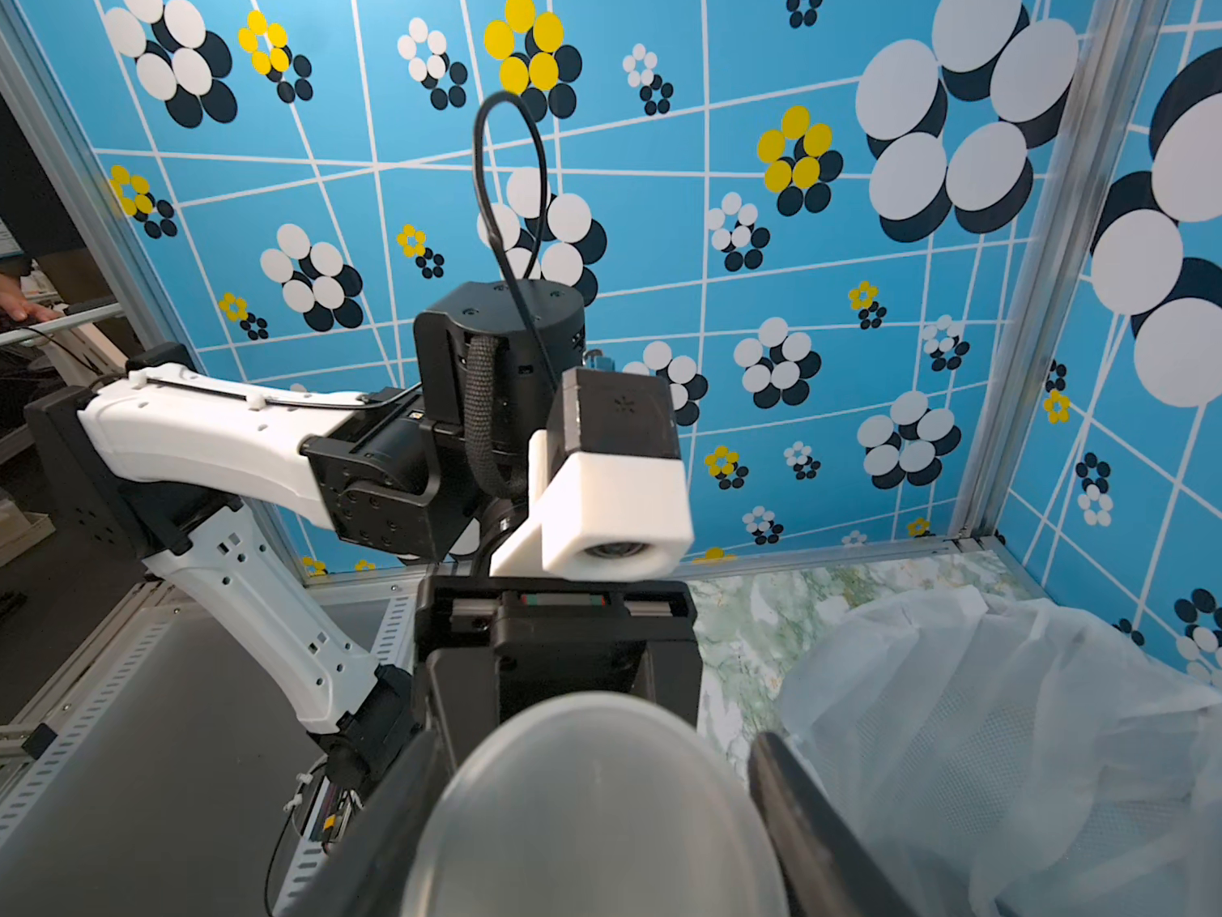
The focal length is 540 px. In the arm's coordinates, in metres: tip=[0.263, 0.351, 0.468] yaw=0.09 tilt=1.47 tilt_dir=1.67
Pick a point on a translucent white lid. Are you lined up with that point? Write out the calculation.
Translucent white lid: pixel (595, 838)
Spot straight below the gripper: (583, 764)
Gap right in the image: about 0.002 m
Gap up in the image: about -0.014 m
Image right, in the arm's axes = (cos(yaw), sin(yaw)) = (cos(0.09), sin(0.09)) = (0.996, 0.090)
Image up, in the arm's axes = (-sin(yaw), cos(yaw)) = (-0.090, 0.996)
Move = gap right * image right + gap up * image up = 0.002 * (0.996, 0.090) + (-0.014) * (-0.090, 0.996) = (0.003, -0.014) m
New position = tip + move = (0.263, 0.351) + (0.003, -0.014) = (0.266, 0.337) m
Distance to move = sqrt(0.003^2 + (-0.014)^2) = 0.014 m
Lined up (within 0.02 m)? 0.014 < 0.02, so yes
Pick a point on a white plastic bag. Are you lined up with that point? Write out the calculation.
White plastic bag: pixel (1076, 801)
Spot straight below the gripper: (583, 764)
Gap right in the image: about 0.283 m
Gap up in the image: about 0.123 m, ignoring height (the point only appears below the landing spot because of the viewpoint)
Image right, in the arm's axes = (cos(yaw), sin(yaw)) = (cos(0.09), sin(0.09)) = (0.996, 0.090)
Image up, in the arm's axes = (-sin(yaw), cos(yaw)) = (-0.090, 0.996)
Move = gap right * image right + gap up * image up = 0.283 * (0.996, 0.090) + 0.123 * (-0.090, 0.996) = (0.271, 0.148) m
New position = tip + move = (0.263, 0.351) + (0.271, 0.148) = (0.534, 0.499) m
Distance to move = sqrt(0.271^2 + 0.148^2) = 0.309 m
Lined up (within 0.02 m)? 0.309 >= 0.02, so no
